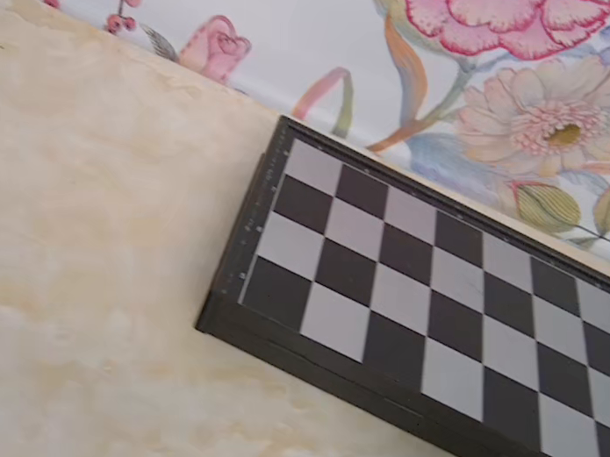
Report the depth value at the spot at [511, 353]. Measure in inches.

About 14.5 inches

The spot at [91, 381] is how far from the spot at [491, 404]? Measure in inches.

About 8.5 inches

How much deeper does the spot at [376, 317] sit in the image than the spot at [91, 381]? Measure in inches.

About 2.2 inches

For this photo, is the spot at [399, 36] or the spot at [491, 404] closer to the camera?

The spot at [491, 404]

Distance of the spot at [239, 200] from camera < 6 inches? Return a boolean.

False

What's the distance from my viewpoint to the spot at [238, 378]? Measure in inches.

About 12.7 inches

